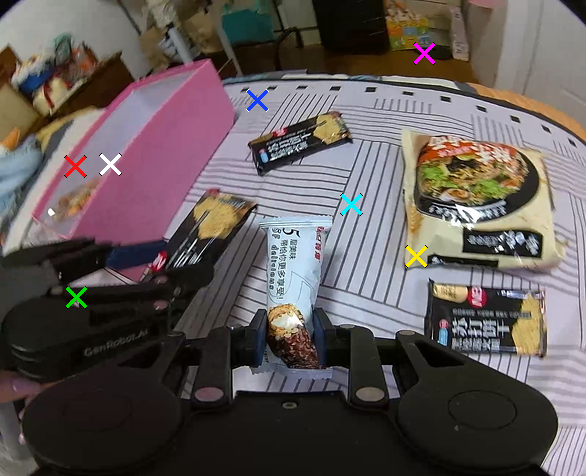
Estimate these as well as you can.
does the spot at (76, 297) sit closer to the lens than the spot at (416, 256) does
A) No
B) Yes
B
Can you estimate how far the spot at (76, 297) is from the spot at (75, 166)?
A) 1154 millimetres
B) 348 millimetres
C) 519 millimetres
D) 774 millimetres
B
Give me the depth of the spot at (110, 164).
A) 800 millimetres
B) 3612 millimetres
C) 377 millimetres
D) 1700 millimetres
C
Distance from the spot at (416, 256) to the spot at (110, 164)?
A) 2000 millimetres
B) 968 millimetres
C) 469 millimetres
C
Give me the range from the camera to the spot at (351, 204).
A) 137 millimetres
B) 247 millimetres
B
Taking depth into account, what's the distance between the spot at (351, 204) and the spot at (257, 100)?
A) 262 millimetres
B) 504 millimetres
A
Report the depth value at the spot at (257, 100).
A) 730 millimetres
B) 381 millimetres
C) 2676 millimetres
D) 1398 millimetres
B
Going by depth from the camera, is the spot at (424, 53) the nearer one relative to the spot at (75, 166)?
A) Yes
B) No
B
